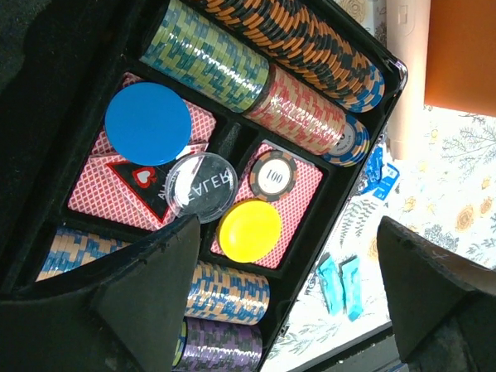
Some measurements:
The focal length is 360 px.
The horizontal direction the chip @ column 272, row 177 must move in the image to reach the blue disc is left.
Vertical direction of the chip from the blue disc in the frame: down
